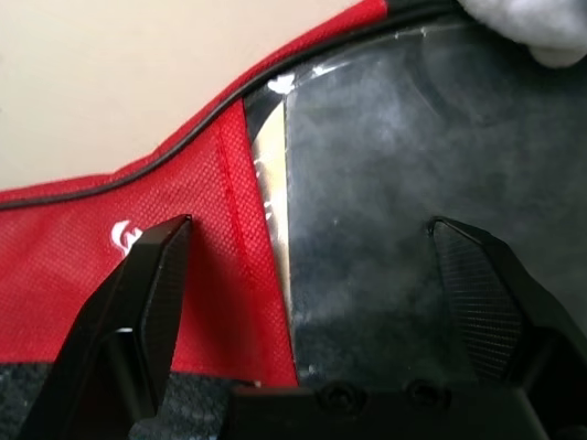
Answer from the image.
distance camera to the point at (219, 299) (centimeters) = 14
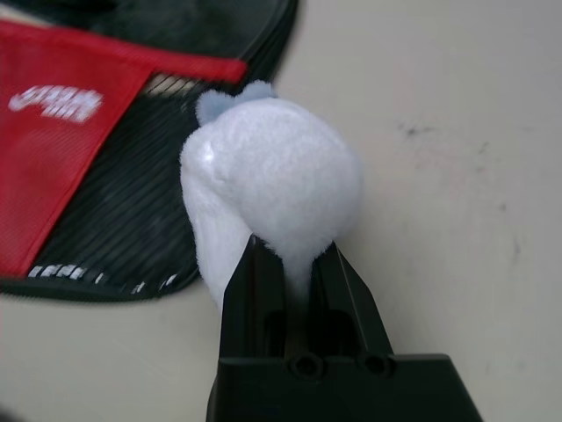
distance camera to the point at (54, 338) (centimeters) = 16
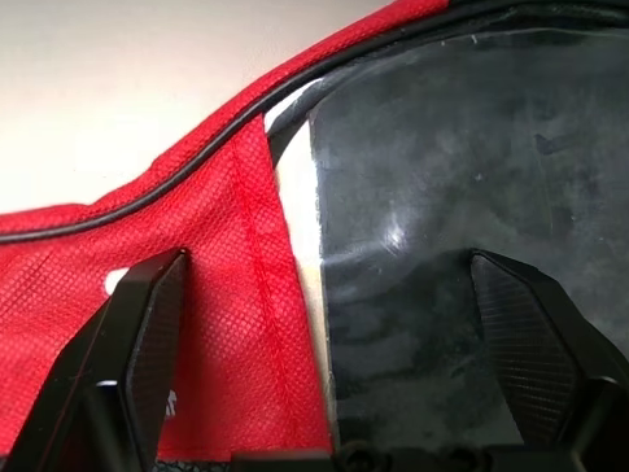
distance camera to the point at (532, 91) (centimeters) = 14
